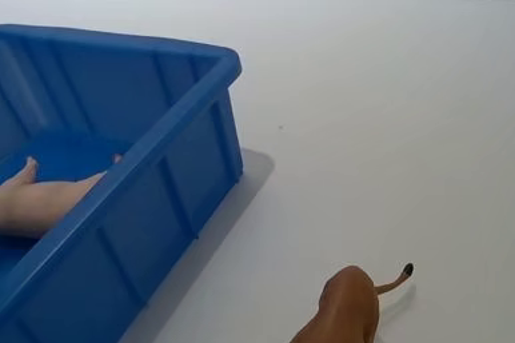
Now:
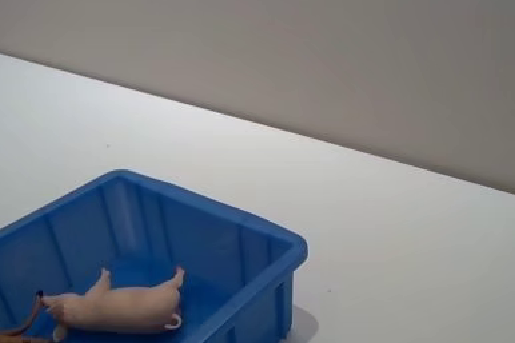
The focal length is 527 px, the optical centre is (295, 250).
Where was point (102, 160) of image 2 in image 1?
out of view
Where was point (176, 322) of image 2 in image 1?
hidden
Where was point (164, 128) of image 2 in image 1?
[62, 4]
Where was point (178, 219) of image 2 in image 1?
[82, 71]
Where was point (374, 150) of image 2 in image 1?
out of view
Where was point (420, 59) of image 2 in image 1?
out of view
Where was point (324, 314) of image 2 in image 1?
[280, 152]
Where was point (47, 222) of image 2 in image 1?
out of view
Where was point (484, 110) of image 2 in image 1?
out of view
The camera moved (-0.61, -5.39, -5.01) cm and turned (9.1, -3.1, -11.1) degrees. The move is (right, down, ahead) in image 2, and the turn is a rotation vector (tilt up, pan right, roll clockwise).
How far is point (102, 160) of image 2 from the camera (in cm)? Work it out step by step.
Same point in image 1: out of view, so can't triangulate
Estimated depth ≈ 56.8 cm
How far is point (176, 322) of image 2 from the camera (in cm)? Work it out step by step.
Same point in image 1: hidden, so can't triangulate
Estimated depth ≈ 35.6 cm
